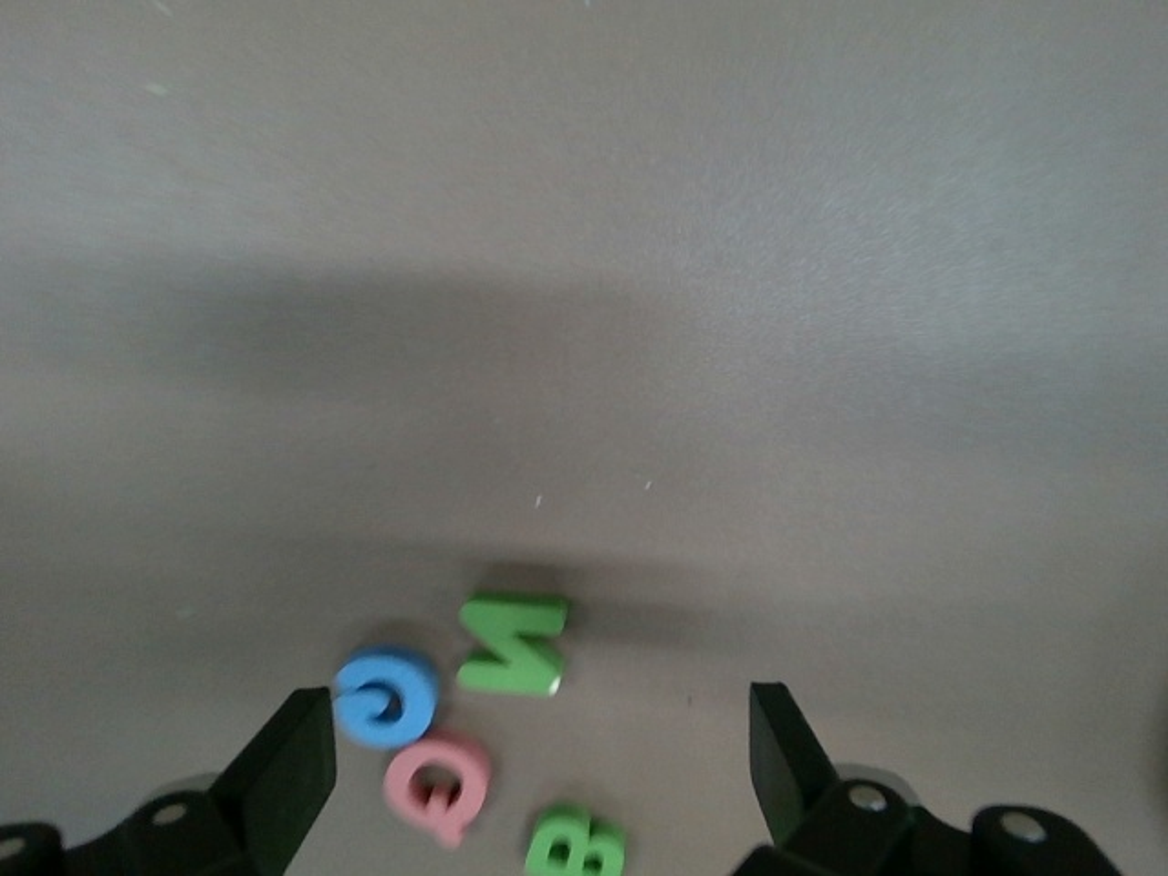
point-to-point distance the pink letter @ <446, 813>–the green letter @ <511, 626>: 0.070 meters
